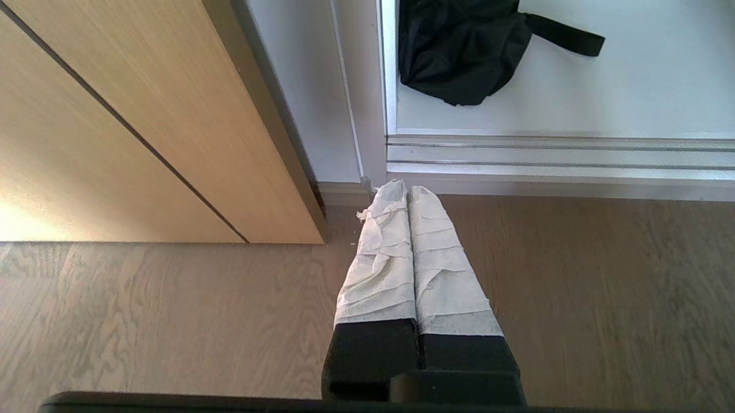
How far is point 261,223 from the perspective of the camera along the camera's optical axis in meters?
0.626

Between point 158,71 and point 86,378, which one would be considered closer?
point 158,71

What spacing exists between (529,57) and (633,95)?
0.743 ft

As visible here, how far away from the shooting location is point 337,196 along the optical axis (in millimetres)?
752

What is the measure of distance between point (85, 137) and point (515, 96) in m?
0.751

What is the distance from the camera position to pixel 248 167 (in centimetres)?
46.0

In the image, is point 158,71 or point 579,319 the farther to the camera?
point 579,319

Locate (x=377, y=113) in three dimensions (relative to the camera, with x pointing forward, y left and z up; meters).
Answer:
(0.559, -0.012, 0.146)

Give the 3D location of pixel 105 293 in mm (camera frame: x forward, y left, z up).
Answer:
(718, 514, -159)

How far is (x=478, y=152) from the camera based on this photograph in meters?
0.742

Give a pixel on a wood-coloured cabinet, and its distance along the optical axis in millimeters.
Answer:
[132,115], 373 millimeters

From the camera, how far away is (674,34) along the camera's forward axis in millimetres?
830

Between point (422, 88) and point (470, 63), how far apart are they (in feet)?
0.338

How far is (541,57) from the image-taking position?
2.716 ft

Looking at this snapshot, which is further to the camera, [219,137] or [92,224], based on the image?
[92,224]

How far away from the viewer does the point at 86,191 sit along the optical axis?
0.534 meters

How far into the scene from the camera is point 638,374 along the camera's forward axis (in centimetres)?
61.9

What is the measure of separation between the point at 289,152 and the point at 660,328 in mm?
694
